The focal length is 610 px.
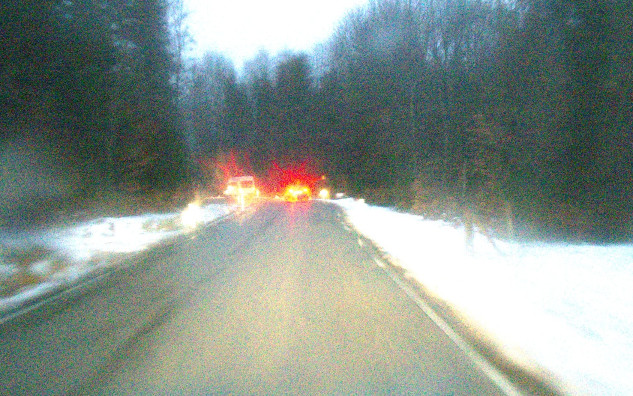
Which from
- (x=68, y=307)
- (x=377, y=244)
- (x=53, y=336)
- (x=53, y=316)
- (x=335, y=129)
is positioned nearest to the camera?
(x=53, y=336)

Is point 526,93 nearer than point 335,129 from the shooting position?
Yes

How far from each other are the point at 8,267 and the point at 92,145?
19.2 meters

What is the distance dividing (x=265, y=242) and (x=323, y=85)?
164 ft

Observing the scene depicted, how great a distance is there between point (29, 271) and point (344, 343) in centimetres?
857

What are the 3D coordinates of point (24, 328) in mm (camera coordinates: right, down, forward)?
(-3301, 1409, 6817)

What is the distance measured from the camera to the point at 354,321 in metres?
6.83

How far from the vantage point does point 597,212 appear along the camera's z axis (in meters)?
23.6

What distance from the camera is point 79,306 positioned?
323 inches

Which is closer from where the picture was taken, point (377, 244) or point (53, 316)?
point (53, 316)

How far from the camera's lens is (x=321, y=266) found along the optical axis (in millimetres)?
11458

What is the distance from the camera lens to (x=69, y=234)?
20592 millimetres

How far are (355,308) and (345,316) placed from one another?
0.53m

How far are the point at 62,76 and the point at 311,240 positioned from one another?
65.9 ft

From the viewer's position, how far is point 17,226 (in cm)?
2043

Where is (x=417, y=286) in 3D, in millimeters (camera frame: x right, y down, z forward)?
(1628, 1357, 9811)

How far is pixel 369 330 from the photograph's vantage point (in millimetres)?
6388

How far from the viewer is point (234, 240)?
17832mm

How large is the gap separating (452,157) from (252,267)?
23671mm

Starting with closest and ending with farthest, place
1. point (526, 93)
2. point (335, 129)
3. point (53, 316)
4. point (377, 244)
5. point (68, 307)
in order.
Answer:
point (53, 316)
point (68, 307)
point (377, 244)
point (526, 93)
point (335, 129)

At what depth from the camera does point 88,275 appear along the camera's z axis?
12.0m

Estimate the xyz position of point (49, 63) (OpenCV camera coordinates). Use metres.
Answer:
(-13.70, -6.53, 30.76)
